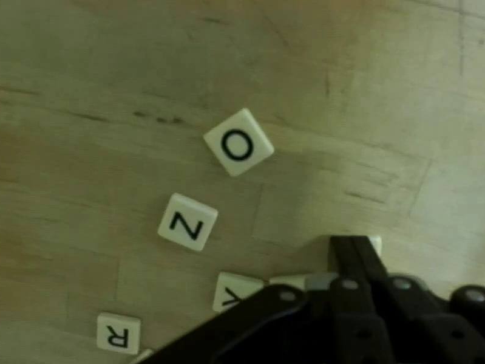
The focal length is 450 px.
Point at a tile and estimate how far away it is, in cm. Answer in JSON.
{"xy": [237, 141], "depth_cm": 15.6}
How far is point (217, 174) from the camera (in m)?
0.166
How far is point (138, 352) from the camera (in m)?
0.204
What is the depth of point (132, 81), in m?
0.153
